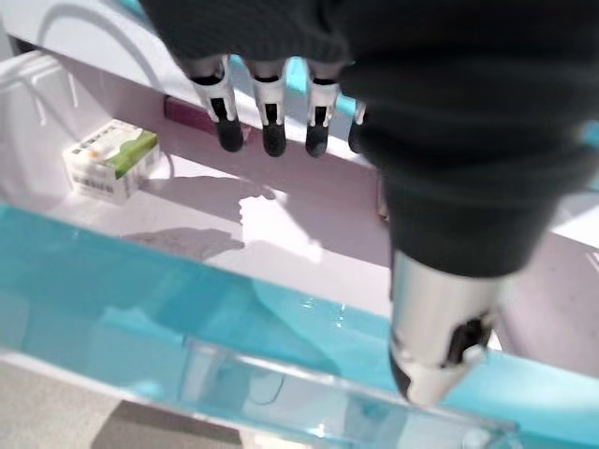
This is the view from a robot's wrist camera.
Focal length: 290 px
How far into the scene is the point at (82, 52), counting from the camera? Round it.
18 cm.
